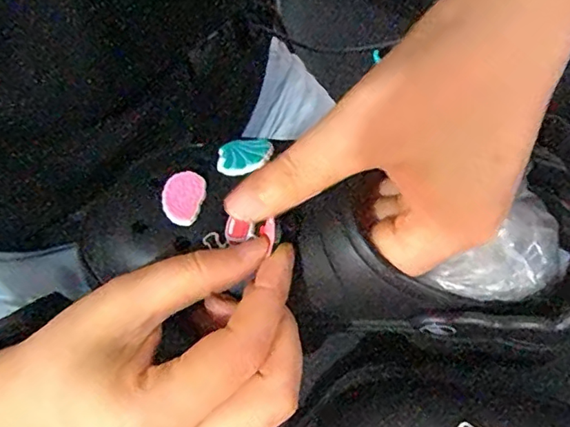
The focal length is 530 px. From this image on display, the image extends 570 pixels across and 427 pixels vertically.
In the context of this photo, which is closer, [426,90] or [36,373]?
[426,90]

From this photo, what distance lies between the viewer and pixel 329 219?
199 mm

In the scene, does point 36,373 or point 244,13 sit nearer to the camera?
point 36,373

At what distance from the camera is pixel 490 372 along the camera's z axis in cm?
20.3

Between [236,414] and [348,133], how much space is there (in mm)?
101

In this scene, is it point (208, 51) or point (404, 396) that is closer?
point (404, 396)

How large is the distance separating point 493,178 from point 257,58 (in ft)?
1.153

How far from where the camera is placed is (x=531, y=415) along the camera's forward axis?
0.195 meters

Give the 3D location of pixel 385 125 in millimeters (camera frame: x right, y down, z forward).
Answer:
(31, -28, 163)

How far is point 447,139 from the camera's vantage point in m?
0.161

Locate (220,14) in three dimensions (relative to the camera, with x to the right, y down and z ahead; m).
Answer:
(-0.058, -0.178, 0.466)

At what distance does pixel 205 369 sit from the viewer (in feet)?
0.570

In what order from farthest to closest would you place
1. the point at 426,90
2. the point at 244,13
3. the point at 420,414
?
1. the point at 244,13
2. the point at 420,414
3. the point at 426,90

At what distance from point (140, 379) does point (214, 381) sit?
0.024 metres

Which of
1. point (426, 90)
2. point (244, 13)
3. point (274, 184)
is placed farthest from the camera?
point (244, 13)

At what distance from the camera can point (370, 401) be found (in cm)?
21.1

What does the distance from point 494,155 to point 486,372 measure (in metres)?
0.091

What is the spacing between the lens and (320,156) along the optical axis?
17.3 centimetres

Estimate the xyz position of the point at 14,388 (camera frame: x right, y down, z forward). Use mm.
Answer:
(-102, 66, 199)

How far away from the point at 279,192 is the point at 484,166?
0.066 metres

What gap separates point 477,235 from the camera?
0.170 metres

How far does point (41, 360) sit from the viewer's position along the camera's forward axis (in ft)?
0.633
